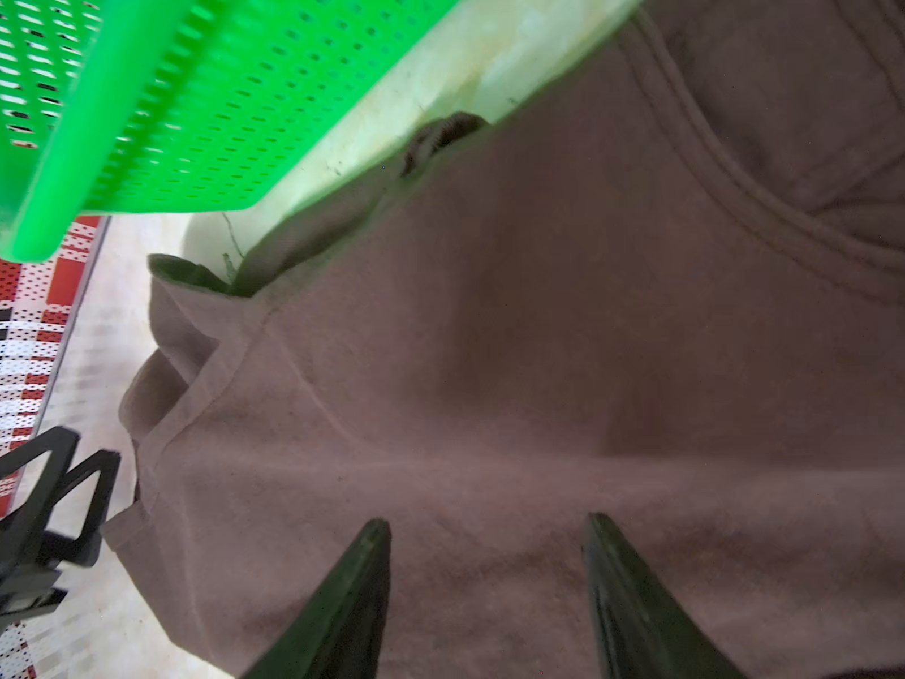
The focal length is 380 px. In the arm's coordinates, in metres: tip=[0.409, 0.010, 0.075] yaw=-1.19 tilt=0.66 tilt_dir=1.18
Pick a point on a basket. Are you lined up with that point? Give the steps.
Basket: at (130, 104)
Going straight down, the gripper lands at: (558, 472)
Offset right in the picture: about -0.102 m
Offset up in the picture: about 0.113 m
Picture right, in the arm's axes = (cos(yaw), sin(yaw)) = (cos(-1.19), sin(-1.19)) = (0.372, -0.928)
Picture up, in the arm's axes = (-sin(yaw), cos(yaw)) = (0.928, 0.372)
Move = offset right * picture right + offset up * picture up = -0.102 * (0.372, -0.928) + 0.113 * (0.928, 0.372) = (0.067, 0.137) m
New position = tip + move = (0.409, 0.010) + (0.067, 0.137) = (0.476, 0.147) m
Length of the move = sqrt(0.067^2 + 0.137^2) = 0.153 m
Lined up (within 0.02 m)? 0.153 >= 0.02, so no
